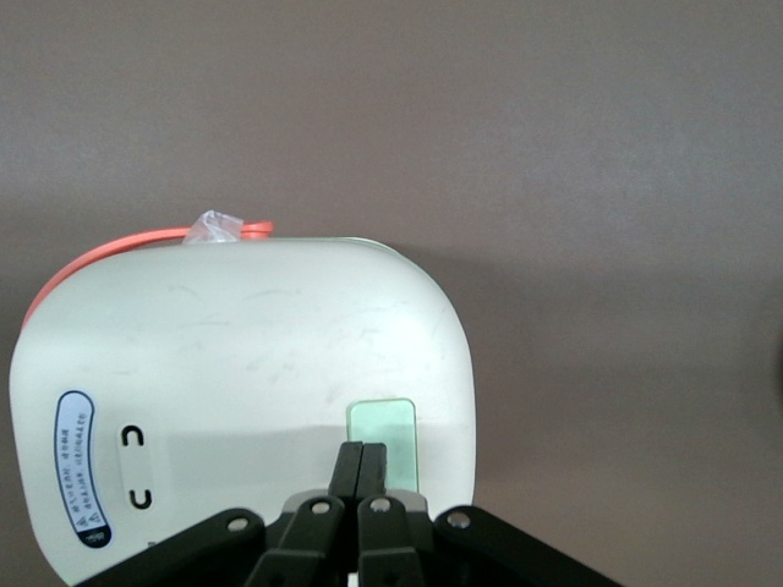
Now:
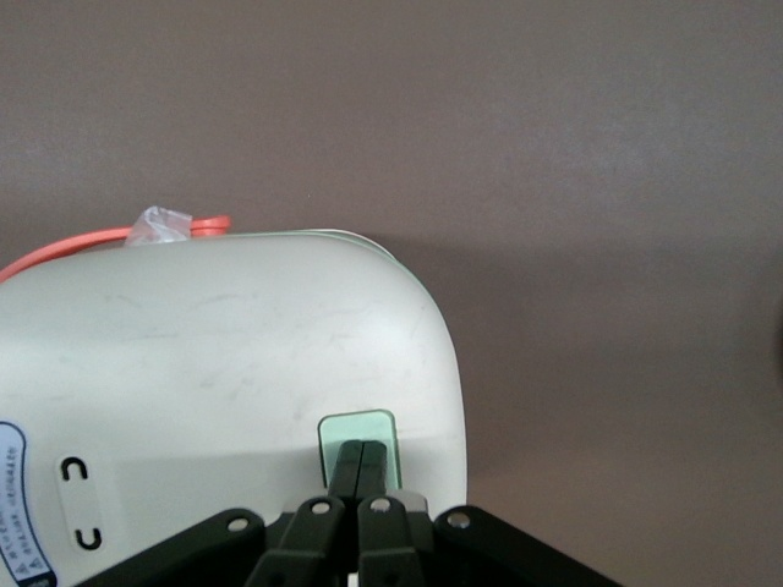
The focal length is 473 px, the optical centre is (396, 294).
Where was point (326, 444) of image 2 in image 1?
[354, 426]
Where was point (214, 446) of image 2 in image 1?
[255, 423]
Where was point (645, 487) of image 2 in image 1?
[644, 499]
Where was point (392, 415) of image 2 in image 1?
[413, 403]
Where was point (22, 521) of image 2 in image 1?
[86, 479]
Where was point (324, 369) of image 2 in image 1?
[355, 360]
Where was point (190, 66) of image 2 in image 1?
[234, 83]
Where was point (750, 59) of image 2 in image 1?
[757, 95]
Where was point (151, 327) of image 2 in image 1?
[207, 314]
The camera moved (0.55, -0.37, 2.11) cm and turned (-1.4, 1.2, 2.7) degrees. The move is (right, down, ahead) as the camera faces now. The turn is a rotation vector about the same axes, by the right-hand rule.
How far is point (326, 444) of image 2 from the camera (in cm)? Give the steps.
Same point in image 1: (354, 426)
Lens distortion: small
With the camera's turn undone = (354, 426) rotated by (1.4, -1.2, -2.7) degrees = (350, 416)
Disparity in y = 416 - 444 = -28 px
Pixels from centre = 416 - 294 = 122 px
Depth = (focal length * move down - pixels from centre * move ahead) / disparity = (473 * (-0.37) - 122 * 2.11) / (-28) = (-175.01 - 257.42) / (-28) = -432.43 / (-28) = 15.4 cm
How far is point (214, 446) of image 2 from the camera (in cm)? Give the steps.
Same point in image 1: (255, 423)
Lens distortion: small
With the camera's turn undone = (255, 423) rotated by (1.4, -1.2, -2.7) degrees = (251, 418)
Disparity in x = 251 - 214 = 37 px
Pixels from centre = 251 - 396 = -145 px
Depth = (focal length * move right - pixels from centre * move ahead) / disparity = (473 * 0.55 - (-145) * 2.11) / 37 = (260.15 - (-305.95)) / 37 = 566.1 / 37 = 15.3 cm
